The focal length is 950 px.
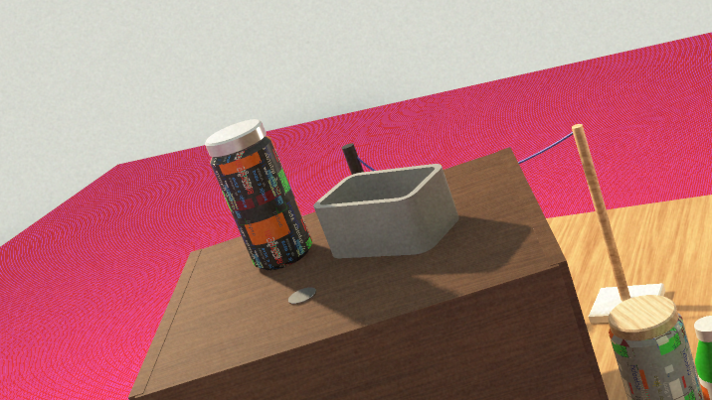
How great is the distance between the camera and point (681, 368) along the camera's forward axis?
3.456ft

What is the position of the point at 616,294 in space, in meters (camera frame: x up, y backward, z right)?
(-0.136, -1.356, 0.374)

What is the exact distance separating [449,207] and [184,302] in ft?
0.89

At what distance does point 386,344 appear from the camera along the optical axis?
2.425ft

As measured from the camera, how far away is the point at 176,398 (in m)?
0.76

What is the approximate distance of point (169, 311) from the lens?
2.954ft

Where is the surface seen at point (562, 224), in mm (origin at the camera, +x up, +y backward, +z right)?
(-44, -1663, 363)

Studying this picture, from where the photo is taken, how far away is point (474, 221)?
33.28 inches

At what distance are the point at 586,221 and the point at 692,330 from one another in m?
0.43

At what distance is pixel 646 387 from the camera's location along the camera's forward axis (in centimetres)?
106.2

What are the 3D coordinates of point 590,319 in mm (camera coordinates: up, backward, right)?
(-168, -1331, 330)

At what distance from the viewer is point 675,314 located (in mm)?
1048

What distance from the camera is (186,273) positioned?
38.55 inches

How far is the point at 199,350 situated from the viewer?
31.38 inches

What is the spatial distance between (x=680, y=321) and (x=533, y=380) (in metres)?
0.38
